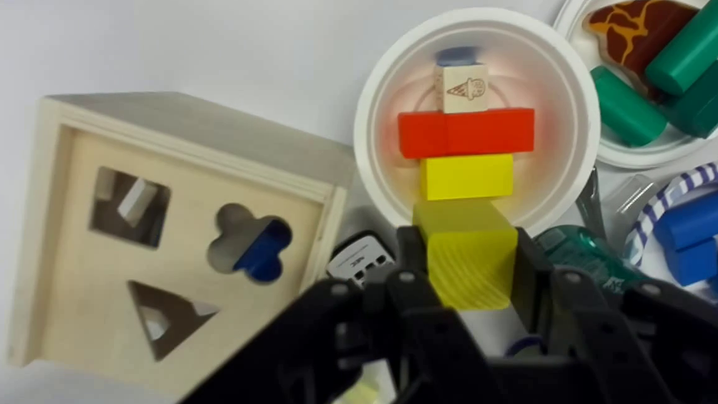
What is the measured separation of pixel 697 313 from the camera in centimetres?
10.5

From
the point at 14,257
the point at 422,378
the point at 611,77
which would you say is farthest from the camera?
the point at 14,257

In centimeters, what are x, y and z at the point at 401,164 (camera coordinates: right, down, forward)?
(3.1, -2.7, 32.9)

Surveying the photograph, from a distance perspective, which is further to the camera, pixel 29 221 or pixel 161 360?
pixel 161 360

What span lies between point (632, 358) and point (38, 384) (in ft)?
1.559

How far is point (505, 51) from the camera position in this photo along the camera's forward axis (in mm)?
292

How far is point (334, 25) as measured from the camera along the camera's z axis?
32.5cm

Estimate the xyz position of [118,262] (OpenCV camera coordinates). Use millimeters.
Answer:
(-120, 30, 233)

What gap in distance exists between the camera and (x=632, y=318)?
114mm

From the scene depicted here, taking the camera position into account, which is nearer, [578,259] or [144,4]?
[578,259]

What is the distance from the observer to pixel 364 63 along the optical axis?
330 millimetres

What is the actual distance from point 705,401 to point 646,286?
0.029 m

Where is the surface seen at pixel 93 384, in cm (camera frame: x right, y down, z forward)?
(-22.9, 15.8, 40.4)

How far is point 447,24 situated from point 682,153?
0.205 metres

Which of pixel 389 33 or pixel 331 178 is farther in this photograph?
pixel 389 33

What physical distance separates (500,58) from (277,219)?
184 millimetres

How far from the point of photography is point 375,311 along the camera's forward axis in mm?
119

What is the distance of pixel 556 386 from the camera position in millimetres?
87

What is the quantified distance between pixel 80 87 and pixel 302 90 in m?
0.161

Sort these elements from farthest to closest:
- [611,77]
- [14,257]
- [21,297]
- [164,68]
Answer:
[14,257], [164,68], [611,77], [21,297]

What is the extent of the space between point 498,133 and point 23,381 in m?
0.443

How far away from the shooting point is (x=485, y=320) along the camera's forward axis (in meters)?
0.379

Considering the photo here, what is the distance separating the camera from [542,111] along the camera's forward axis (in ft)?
0.997
